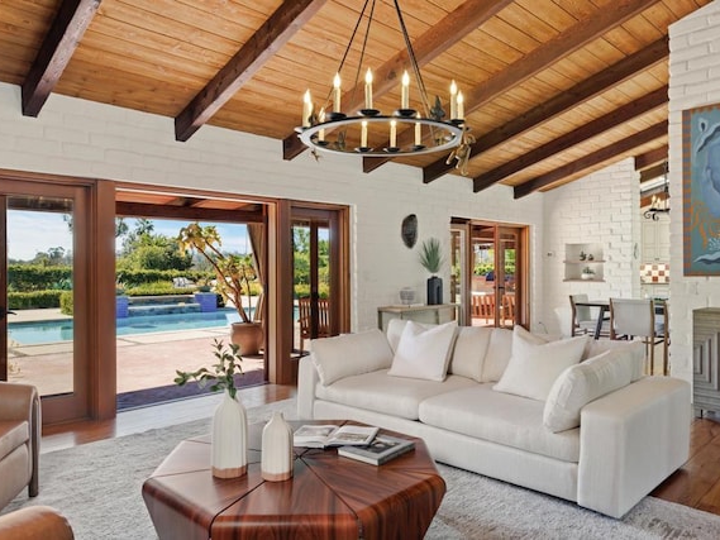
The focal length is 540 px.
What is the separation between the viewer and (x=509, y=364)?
3547 millimetres

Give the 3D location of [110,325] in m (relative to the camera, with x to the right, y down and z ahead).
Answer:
(-2.05, 0.46, 4.42)

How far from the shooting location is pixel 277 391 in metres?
5.39

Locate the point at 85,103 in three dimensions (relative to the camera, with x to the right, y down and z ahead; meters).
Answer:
(-2.15, -1.31, 4.19)

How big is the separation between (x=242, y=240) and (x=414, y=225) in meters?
5.38

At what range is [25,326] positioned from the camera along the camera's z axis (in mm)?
4105

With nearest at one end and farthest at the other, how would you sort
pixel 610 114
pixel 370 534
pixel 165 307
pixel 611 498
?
pixel 370 534 → pixel 611 498 → pixel 610 114 → pixel 165 307

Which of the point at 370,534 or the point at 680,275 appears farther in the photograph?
the point at 680,275

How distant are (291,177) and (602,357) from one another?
3.64m

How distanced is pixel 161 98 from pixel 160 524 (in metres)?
3.45

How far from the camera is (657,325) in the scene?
22.1 feet

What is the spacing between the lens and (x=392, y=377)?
156 inches

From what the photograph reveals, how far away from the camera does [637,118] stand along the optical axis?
6.64 m

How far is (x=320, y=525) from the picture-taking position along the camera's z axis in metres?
1.85

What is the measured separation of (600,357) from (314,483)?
1803 mm

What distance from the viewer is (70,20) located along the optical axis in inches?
121

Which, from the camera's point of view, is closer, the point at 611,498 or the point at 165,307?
the point at 611,498

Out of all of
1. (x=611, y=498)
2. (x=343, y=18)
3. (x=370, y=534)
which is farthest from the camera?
(x=343, y=18)

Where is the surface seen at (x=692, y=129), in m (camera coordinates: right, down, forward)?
(2.89, -1.22, 4.80)

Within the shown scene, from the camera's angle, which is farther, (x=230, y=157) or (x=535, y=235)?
(x=535, y=235)

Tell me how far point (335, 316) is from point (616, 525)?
4.07 m

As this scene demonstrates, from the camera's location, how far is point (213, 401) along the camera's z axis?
5.02 metres

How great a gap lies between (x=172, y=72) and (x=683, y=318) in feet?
15.6
